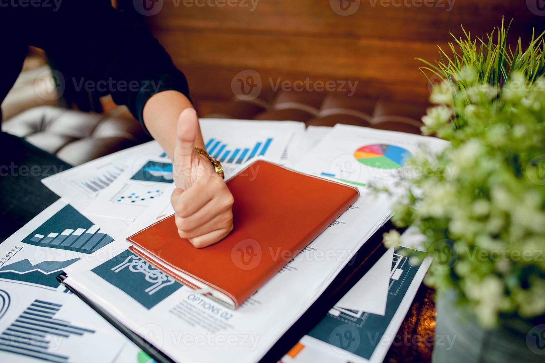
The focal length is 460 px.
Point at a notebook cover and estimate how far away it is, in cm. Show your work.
Location: (256, 230)
Endpoints: (163, 269), (354, 187)
Size in pixels = √((354 - 163)² + (269 - 187)²) = 208 px
True size ≈ 17.6 cm
Distance = focal length × true size / size in pixels = 460 × 17.6 / 208 = 38.9 cm
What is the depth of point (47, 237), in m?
0.444
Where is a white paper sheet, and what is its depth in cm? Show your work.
Location: (217, 145)
Endpoints: (85, 210), (300, 123)
Size in pixels = √((300 - 85)² + (210 - 123)²) = 232 px
True size ≈ 28.0 cm
Distance = focal length × true size / size in pixels = 460 × 28.0 / 232 = 55.5 cm
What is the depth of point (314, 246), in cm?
38.6
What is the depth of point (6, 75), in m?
0.580
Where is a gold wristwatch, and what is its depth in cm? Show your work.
Location: (212, 161)
Endpoints: (196, 146), (224, 178)
Size in pixels = √((224 - 196)² + (178 - 146)²) = 43 px
True size ≈ 4.3 cm
Distance = focal length × true size / size in pixels = 460 × 4.3 / 43 = 46.0 cm
